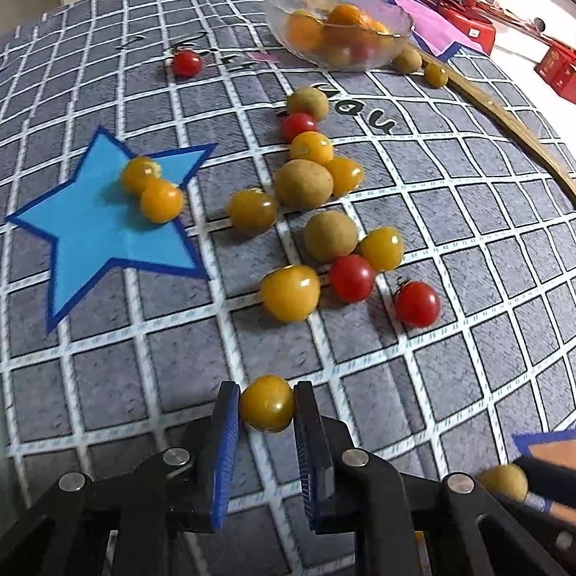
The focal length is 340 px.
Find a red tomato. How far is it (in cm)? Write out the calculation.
Position in the image: (351, 276)
Opposite edges: (337, 258), (366, 297)
Span in pixels = √((366 − 337)² + (297 − 258)²) = 49 px
Physical span ≈ 2.2 cm
Depth = focal length × physical span ÷ span in pixels = 340 × 2.2 ÷ 49 = 15.3 cm
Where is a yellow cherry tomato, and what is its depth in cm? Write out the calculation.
Position in the image: (289, 291)
Opposite edges: (263, 300), (319, 286)
Span in pixels = √((319 − 263)² + (300 − 286)²) = 58 px
Physical span ≈ 2.4 cm
Depth = focal length × physical span ÷ span in pixels = 340 × 2.4 ÷ 58 = 14.1 cm
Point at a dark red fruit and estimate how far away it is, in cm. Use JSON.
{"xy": [298, 122], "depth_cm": 17.6}
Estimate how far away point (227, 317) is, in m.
0.15
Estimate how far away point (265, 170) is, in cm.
18.0
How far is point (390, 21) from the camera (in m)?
0.21
